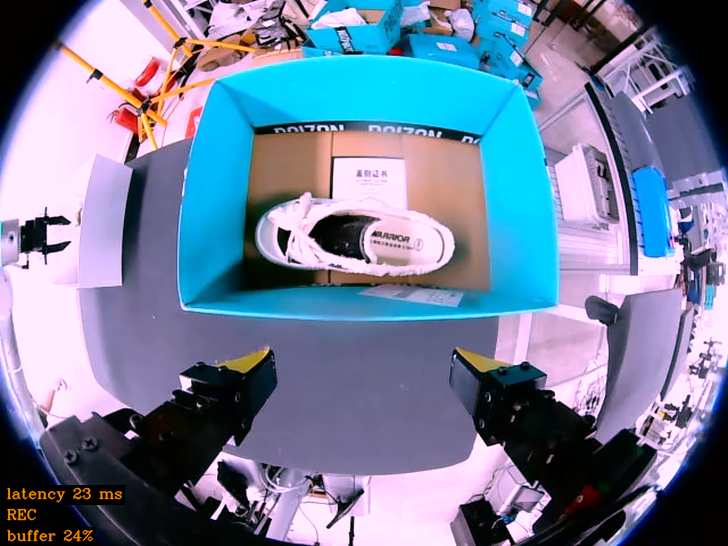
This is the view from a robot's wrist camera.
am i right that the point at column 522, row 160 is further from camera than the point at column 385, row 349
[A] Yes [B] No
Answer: B
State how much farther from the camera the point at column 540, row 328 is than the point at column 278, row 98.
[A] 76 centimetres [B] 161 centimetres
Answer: A
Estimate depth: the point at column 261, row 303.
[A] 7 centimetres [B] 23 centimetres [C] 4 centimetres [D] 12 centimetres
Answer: B
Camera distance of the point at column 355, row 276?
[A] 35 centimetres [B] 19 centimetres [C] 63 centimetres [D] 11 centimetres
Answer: A
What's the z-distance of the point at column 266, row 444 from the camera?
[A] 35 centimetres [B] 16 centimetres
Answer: A
